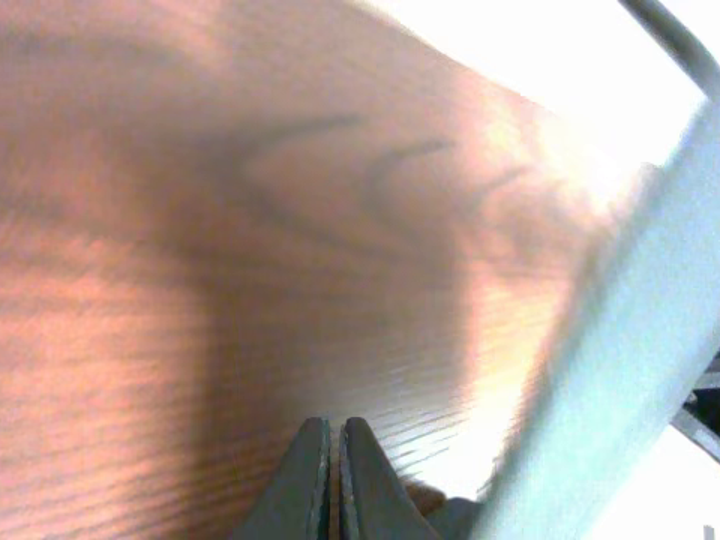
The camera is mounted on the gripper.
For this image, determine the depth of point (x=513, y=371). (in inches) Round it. 15in, roughly.
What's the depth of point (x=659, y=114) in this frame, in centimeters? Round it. It's about 54cm away.
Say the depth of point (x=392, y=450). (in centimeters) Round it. Its depth is about 27cm.
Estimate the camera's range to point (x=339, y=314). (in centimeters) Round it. I'd say 24cm.
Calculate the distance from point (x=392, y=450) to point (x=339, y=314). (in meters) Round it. Roughly 0.09m.
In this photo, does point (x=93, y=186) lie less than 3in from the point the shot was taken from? nope
